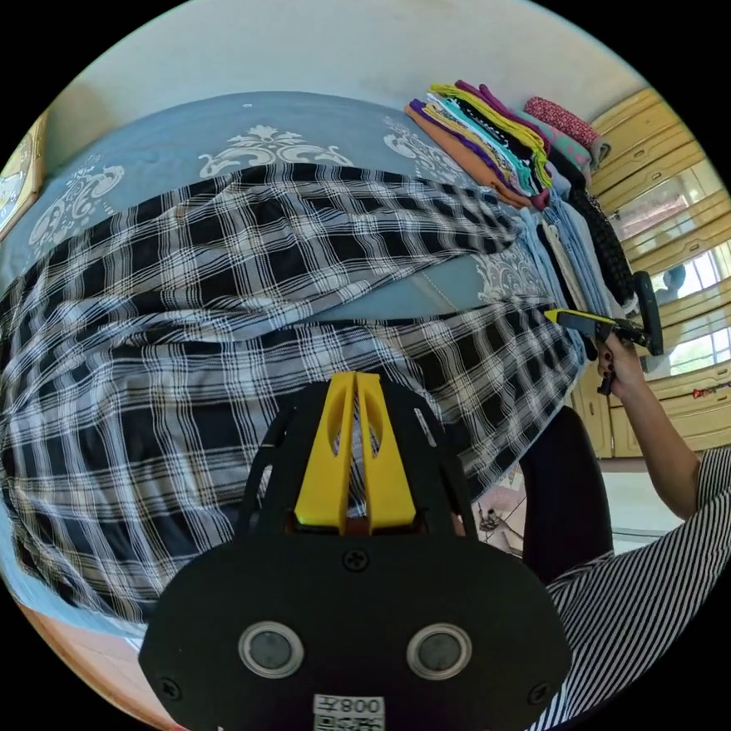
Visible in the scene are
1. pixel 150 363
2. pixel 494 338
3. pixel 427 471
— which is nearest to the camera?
pixel 427 471

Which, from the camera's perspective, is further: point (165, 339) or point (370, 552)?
point (165, 339)

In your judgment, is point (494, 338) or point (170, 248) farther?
point (494, 338)

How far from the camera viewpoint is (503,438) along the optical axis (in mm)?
289

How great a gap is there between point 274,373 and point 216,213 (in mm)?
206

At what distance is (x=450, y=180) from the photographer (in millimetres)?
399

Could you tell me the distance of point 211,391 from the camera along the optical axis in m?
0.18

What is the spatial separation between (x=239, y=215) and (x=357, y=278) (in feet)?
0.52

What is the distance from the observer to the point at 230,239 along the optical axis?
8.18 inches

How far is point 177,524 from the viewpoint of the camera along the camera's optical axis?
5.26 inches

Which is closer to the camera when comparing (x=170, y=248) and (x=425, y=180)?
(x=170, y=248)

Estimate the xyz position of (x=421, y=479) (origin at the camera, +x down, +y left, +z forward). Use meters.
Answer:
(0.037, -0.019, 0.070)

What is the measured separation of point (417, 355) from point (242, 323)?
0.19 metres

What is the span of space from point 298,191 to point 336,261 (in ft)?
0.41

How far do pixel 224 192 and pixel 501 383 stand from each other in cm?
45.3

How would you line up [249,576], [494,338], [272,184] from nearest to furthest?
[249,576]
[272,184]
[494,338]

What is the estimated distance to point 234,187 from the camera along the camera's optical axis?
0.22 m

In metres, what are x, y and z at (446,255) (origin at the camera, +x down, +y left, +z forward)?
(-0.170, -0.126, 0.329)

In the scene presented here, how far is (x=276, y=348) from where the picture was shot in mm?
207

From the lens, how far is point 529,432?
0.32 metres

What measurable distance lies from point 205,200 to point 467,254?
1.288 ft

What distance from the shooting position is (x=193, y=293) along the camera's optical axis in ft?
0.60

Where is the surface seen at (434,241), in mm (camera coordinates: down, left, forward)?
(-191, -107, 327)
